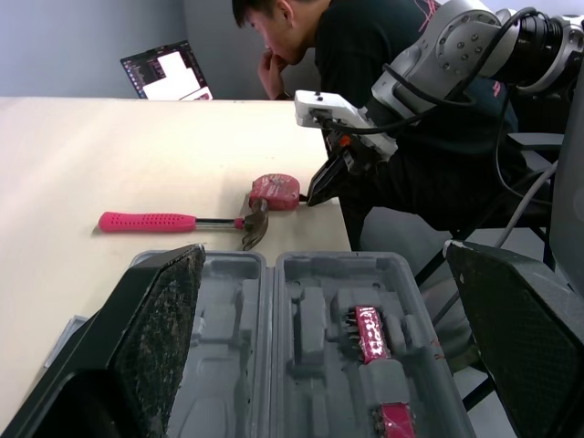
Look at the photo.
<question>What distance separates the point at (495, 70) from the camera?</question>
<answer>~309 mm.</answer>
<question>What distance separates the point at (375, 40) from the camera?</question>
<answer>~751 mm.</answer>
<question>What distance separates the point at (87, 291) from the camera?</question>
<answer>~314 mm.</answer>
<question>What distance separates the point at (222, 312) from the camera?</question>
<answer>~290 mm.</answer>
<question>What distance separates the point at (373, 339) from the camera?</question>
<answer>~257 mm.</answer>
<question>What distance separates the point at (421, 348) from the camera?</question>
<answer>~257 mm.</answer>
